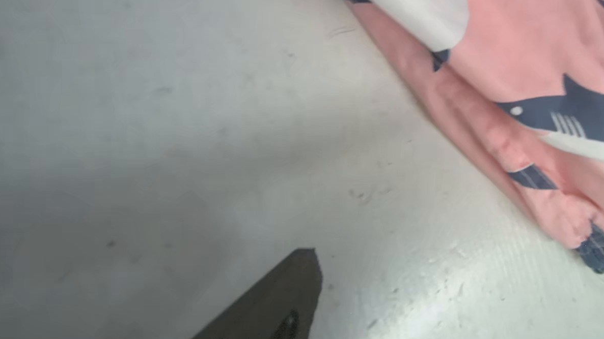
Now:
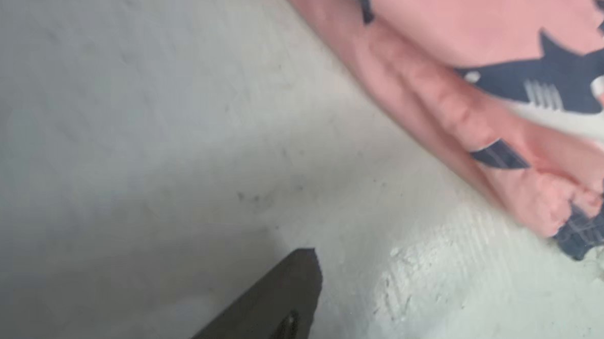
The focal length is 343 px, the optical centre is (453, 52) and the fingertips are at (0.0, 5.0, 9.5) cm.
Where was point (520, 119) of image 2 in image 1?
[550, 147]
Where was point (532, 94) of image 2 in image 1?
[558, 124]
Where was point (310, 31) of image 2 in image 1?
[395, 74]
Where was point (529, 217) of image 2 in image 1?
[555, 230]
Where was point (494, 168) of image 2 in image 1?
[527, 187]
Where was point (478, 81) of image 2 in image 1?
[519, 114]
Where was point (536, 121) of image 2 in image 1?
[562, 148]
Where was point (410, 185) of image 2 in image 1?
[464, 195]
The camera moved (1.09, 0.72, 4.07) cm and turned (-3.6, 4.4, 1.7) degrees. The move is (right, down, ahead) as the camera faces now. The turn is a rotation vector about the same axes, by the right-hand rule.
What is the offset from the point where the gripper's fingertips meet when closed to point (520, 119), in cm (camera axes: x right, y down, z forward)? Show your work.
Match in image 1: (550, 147)
Lens distortion: small
With the camera's turn undone = (550, 147) rotated by (3.6, -4.4, -1.7) degrees = (523, 120)
Parallax in x = 523 − 520 = 3 px, too small to triangulate
Depth ≈ 13.8 cm
Right of the camera ≈ 2.7 cm
Down from the camera ≈ 2.5 cm
Offset = (right, down, depth) − fingertips = (2.7, 2.5, 13.8) − (0.0, 5.0, 9.5) = (2.7, -2.5, 4.3) cm
If I closed now, would that point be between the fingertips? no
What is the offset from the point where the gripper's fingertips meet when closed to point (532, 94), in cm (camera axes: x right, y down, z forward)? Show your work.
Match in image 1: (558, 124)
Lens distortion: small
With the camera's turn undone = (558, 124) rotated by (3.6, -4.4, -1.7) degrees = (531, 98)
Parallax in y = 98 − 94 = 4 px, too small to triangulate
Depth ≈ 12.3 cm
Right of the camera = (x − centre x) × depth ÷ focal length = (532 − 453) × 12.3 ÷ 343 = 2.8 cm
Down from the camera = (y − centre y) × depth ÷ focal length = (94 − 52) × 12.3 ÷ 343 = 1.5 cm
Offset = (right, down, depth) − fingertips = (2.8, 1.5, 12.3) − (0.0, 5.0, 9.5) = (2.8, -3.5, 2.8) cm
If I closed now, would that point be between the fingertips? no
